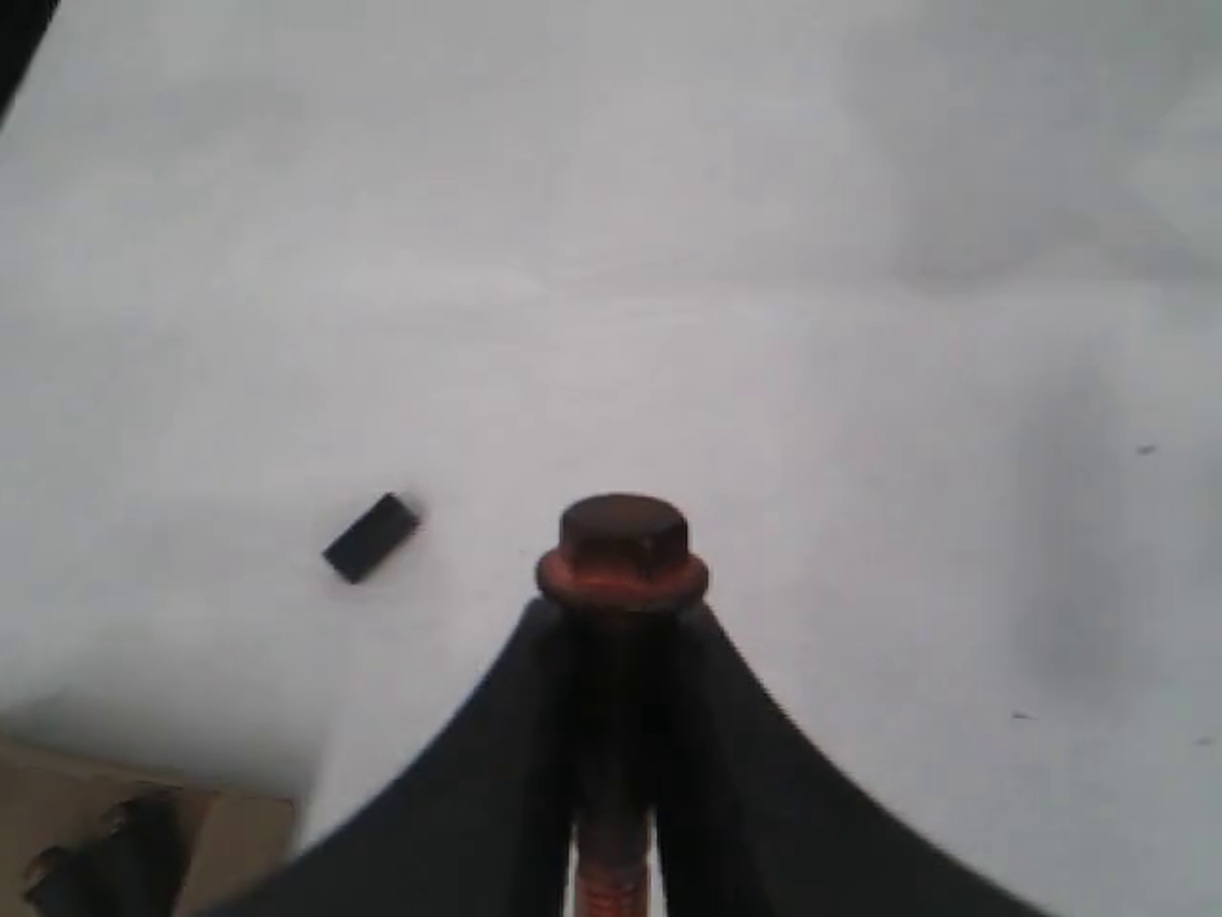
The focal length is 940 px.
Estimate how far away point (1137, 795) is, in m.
0.278
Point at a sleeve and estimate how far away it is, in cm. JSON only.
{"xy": [373, 537], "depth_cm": 32.2}
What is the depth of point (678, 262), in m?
0.355
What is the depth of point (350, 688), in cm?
31.0
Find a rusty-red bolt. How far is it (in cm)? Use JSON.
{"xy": [621, 554], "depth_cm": 9.9}
